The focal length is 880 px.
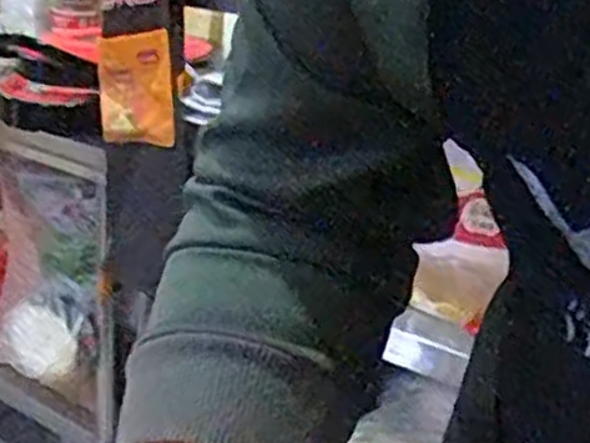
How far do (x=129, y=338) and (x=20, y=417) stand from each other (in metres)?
0.638

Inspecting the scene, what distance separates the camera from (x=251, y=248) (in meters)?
0.370

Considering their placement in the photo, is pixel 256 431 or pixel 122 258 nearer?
pixel 256 431

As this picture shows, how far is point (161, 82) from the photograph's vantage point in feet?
4.015

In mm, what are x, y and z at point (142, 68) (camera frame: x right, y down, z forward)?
(-218, -220, 1246)

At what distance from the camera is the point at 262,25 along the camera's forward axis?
35.1cm

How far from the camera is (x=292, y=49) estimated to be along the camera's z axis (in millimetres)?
355

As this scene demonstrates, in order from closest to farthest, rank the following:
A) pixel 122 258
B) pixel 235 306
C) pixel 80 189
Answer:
pixel 235 306 < pixel 122 258 < pixel 80 189

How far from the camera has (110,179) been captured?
1.369 metres

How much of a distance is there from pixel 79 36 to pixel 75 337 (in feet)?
2.011

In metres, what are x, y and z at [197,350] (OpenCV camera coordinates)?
(-0.039, 0.051, 0.351)

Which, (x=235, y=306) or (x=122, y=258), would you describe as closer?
(x=235, y=306)

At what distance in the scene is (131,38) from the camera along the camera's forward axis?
4.078ft

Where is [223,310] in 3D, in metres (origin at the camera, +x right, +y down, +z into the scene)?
(-0.030, 0.037, 0.366)

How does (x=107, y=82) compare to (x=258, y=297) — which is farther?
(x=107, y=82)

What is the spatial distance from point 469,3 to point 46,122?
1.135 meters

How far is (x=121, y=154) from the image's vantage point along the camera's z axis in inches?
53.49

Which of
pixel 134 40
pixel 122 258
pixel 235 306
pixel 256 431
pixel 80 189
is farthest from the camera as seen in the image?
pixel 80 189

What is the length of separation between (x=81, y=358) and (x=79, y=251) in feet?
0.652

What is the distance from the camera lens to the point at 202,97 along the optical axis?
1276 mm

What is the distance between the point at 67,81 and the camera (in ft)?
5.026

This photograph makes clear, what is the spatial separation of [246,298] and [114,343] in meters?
1.235

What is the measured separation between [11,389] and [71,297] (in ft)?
1.845
